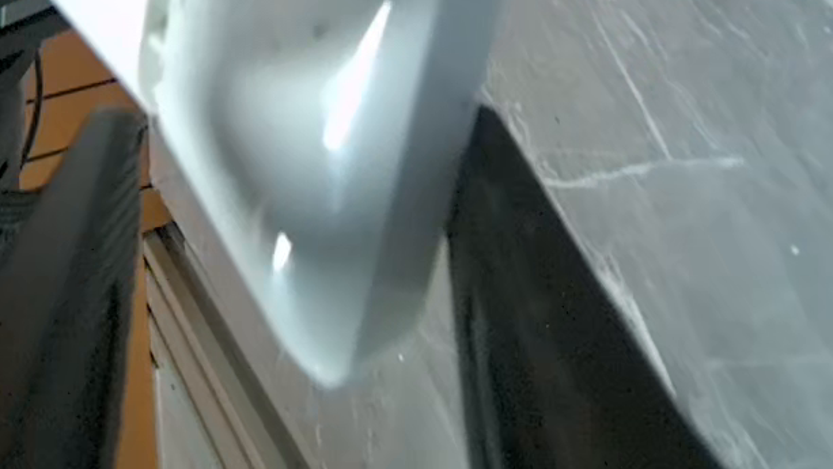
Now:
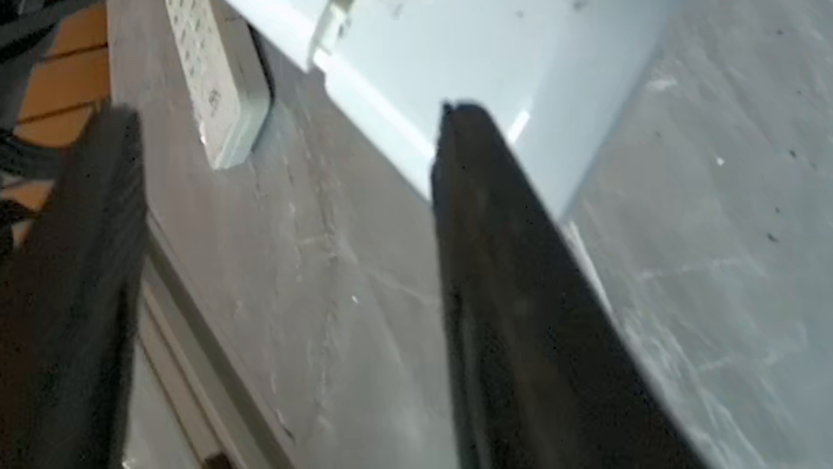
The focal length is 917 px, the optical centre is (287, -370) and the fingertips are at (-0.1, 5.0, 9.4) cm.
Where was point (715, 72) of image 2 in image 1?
[787, 155]
